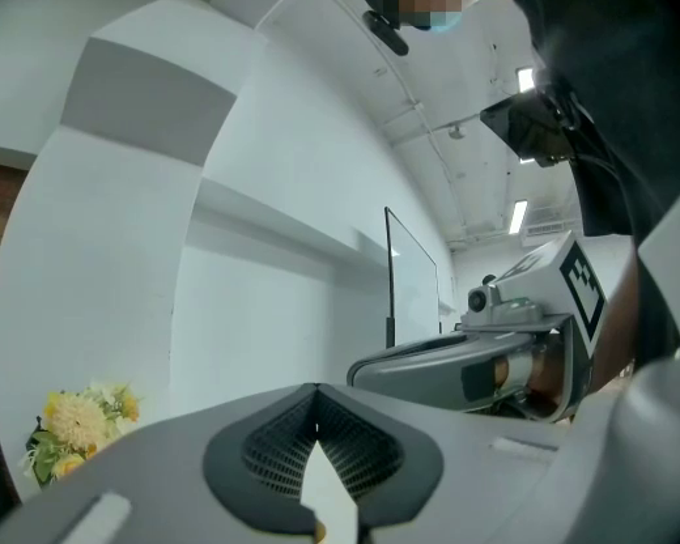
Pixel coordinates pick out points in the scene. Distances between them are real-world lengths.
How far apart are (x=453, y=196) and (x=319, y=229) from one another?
10.027 ft

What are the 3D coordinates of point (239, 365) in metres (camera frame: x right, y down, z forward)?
(-0.341, 0.323, 0.581)

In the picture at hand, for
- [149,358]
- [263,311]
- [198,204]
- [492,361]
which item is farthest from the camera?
[263,311]

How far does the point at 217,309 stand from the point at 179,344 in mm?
164

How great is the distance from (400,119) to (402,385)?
2587 millimetres

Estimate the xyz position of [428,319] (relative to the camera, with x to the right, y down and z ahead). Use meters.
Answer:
(0.650, 0.341, 1.377)

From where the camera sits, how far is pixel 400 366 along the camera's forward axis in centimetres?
9.1

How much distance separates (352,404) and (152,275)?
450 millimetres

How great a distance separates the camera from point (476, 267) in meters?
4.024

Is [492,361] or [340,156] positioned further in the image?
[340,156]

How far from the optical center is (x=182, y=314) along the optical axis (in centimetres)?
46.2

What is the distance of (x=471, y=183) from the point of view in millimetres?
2658

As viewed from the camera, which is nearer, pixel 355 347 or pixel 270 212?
pixel 270 212

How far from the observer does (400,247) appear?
1108 mm

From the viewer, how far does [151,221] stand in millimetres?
308

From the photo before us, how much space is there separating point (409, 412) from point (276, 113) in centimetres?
107.5

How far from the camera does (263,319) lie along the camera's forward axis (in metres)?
0.694

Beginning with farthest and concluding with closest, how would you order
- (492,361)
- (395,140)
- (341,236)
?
(395,140) → (341,236) → (492,361)

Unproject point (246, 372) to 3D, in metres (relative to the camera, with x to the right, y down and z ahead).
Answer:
(-0.325, 0.354, 0.595)

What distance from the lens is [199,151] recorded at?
389mm

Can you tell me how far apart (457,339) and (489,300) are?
0.039 meters

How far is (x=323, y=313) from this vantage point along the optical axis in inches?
38.31

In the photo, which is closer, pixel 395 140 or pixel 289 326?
pixel 289 326
